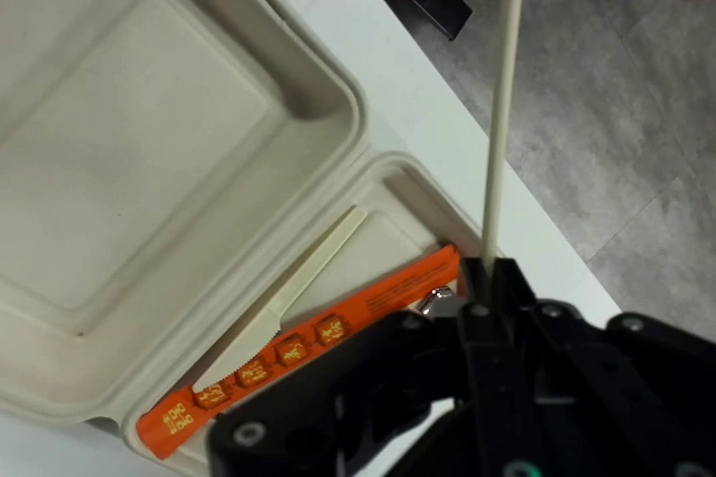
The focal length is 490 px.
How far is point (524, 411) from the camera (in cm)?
8.4
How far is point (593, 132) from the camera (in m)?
1.38
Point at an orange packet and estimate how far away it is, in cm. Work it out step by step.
Location: (179, 415)
Edge pixels: (143, 441), (454, 248)
Size in the image = √((454 − 143)² + (441 − 248)²) = 366 px
Physical size ≈ 21.8 cm
Distance = focal length × physical size / size in the image = 490 × 21.8 / 366 = 29.2 cm
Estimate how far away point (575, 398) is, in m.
0.10
